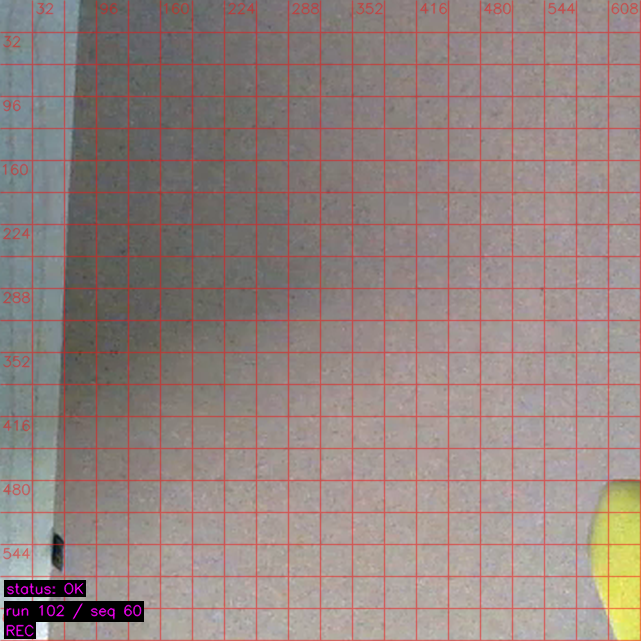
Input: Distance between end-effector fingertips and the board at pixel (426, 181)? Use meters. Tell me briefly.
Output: 0.087m.
